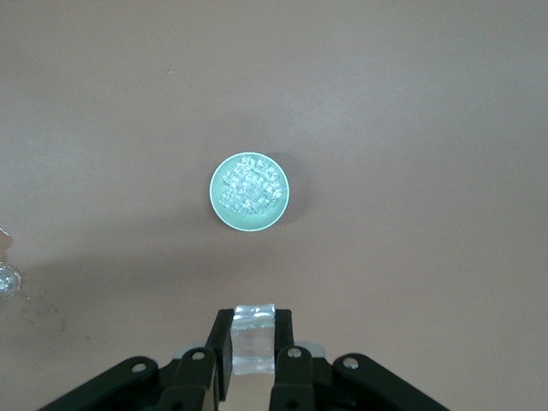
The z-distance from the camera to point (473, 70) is 572 mm.
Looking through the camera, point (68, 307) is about 655 mm away.
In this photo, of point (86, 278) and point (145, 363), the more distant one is point (86, 278).
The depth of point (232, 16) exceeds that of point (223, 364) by 439 mm.
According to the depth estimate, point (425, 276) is 631 mm from the camera.
